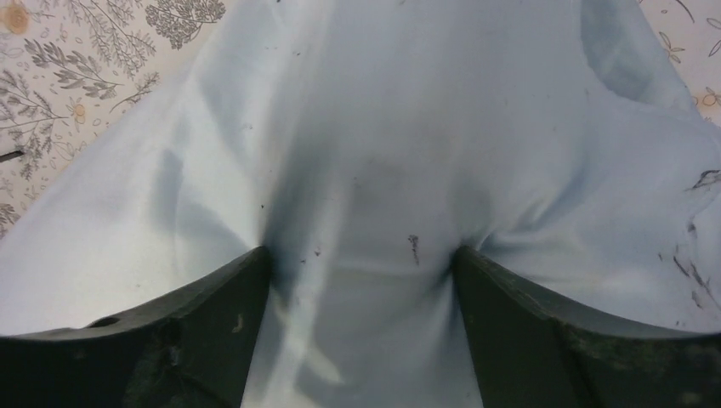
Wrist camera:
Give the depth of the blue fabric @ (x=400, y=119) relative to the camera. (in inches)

5.8 inches, roughly.

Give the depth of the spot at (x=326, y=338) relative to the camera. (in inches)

5.4 inches, roughly.

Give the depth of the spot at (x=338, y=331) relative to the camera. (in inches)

5.5 inches, roughly.

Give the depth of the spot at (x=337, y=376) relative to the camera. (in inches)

5.3 inches, roughly.

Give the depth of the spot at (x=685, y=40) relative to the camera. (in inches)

8.8 inches, roughly.

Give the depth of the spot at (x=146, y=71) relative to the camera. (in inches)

12.5 inches, roughly.

